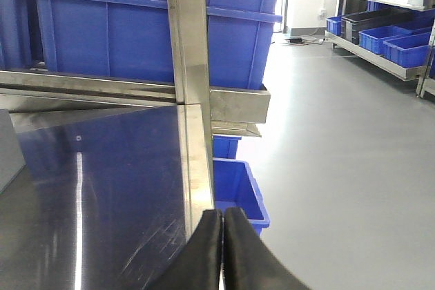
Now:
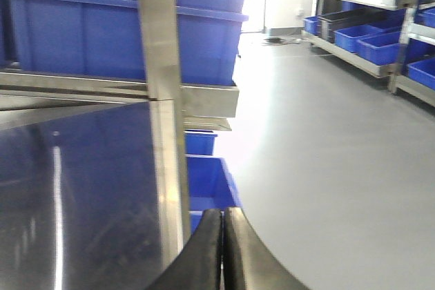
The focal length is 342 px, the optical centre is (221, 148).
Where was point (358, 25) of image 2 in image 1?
[384, 26]
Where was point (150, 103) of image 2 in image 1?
[177, 107]
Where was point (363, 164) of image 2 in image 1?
[390, 171]
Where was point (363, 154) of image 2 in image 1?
[390, 160]
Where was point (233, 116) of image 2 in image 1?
[264, 122]
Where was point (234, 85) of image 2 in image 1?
[264, 89]
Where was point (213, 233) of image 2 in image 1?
on the gripper
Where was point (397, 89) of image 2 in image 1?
[425, 93]
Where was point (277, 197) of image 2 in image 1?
[300, 202]
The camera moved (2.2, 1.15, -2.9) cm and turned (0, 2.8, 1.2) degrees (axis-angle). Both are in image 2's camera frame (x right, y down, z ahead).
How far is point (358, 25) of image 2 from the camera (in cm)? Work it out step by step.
In image 1: (384, 26)
Lens distortion: small
Without the rotation = (384, 26) rotated by (0, -2.8, -1.2) degrees = (361, 25)
Shift in x = 361 − 358 = 3 px, too small to triangulate
Depth by eye ≈ 369.6 cm
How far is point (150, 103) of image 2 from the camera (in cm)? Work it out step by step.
In image 1: (177, 107)
Lens distortion: small
Without the rotation = (177, 107) rotated by (0, -2.8, -1.2) degrees = (159, 108)
Shift in x = 159 − 150 = 9 px, too small to triangulate
Depth by eye ≈ 65.5 cm
